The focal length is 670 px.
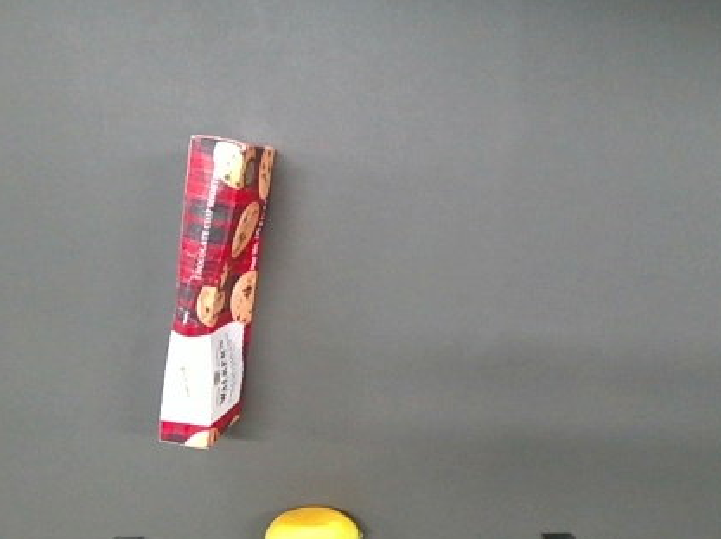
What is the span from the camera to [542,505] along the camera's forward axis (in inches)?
23.20

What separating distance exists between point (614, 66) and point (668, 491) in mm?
377

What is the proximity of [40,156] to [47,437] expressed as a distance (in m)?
0.244

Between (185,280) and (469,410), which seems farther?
(469,410)

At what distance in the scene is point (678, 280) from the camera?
0.564 metres

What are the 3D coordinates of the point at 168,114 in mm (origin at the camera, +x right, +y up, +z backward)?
(-155, 124, -561)

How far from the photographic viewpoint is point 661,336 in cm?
57.1

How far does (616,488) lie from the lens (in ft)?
1.930

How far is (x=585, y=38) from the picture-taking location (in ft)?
1.781

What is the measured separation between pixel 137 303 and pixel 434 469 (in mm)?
298

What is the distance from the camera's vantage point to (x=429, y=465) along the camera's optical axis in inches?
23.21

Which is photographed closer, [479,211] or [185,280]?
[185,280]

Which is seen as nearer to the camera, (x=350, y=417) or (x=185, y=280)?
(x=185, y=280)

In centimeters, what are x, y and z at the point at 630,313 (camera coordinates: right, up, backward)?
(23.4, -3.8, -56.9)

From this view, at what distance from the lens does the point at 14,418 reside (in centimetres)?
59.4

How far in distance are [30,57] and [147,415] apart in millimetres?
308

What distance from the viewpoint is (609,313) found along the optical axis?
1.870 ft

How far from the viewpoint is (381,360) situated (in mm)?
581

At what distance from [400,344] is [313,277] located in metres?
0.094

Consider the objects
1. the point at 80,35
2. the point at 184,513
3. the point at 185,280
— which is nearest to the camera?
the point at 185,280

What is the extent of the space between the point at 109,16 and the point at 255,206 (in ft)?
0.625

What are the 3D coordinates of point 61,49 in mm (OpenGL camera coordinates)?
(-237, 174, -557)

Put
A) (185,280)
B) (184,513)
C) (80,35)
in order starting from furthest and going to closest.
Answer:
(184,513)
(80,35)
(185,280)
